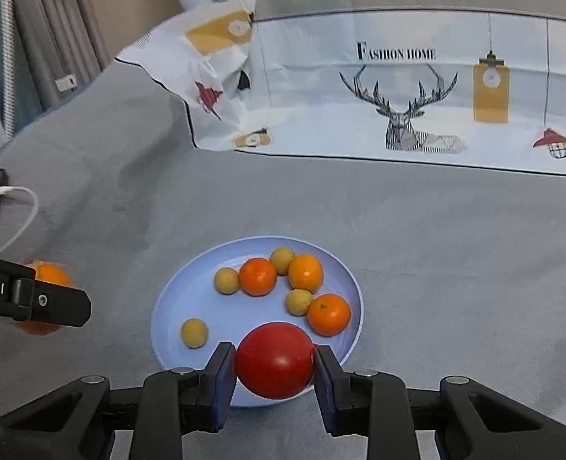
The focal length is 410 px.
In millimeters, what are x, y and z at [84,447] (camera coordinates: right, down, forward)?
(-37, 39, 62)

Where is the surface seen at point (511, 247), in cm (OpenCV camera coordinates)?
(25.2, 1.6, 40.5)

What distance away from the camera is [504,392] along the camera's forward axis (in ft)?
0.94

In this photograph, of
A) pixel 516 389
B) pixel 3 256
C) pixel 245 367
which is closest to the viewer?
pixel 245 367

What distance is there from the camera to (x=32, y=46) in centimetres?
74.0

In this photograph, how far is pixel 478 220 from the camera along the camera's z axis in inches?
17.51

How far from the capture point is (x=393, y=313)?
14.60 inches

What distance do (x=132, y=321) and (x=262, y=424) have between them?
0.592 feet

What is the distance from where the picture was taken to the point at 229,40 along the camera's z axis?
0.63 metres

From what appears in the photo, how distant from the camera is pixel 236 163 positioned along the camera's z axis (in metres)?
0.60

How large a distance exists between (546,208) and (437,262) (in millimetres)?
181

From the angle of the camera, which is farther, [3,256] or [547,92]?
[547,92]

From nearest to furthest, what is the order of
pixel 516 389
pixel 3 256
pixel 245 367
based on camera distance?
pixel 245 367, pixel 516 389, pixel 3 256

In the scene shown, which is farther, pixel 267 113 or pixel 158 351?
pixel 267 113

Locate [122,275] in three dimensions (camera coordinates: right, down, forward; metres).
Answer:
(-0.182, 0.050, 0.443)

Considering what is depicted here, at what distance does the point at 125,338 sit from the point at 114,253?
0.10m

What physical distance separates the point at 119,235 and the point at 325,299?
0.25 m

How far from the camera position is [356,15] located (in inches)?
22.90

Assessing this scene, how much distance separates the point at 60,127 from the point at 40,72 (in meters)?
0.51

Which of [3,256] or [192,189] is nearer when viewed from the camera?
[3,256]

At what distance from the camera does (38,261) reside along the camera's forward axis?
349 mm

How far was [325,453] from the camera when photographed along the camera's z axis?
276 mm

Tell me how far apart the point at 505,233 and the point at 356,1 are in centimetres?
41.3
